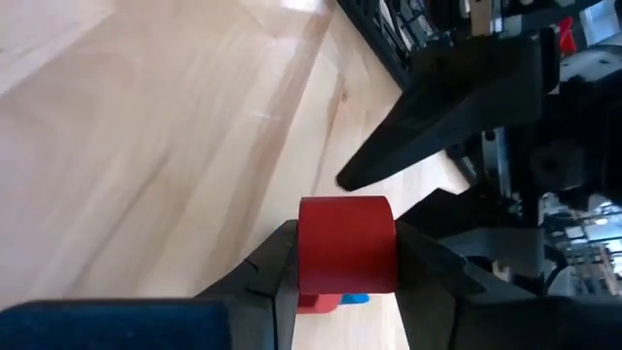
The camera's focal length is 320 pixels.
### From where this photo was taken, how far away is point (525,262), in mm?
145

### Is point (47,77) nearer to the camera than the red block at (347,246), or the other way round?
red block at (347,246)

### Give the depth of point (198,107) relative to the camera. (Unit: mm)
211

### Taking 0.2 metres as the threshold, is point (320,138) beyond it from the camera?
Yes

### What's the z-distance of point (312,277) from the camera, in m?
0.096

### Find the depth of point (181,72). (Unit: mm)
208

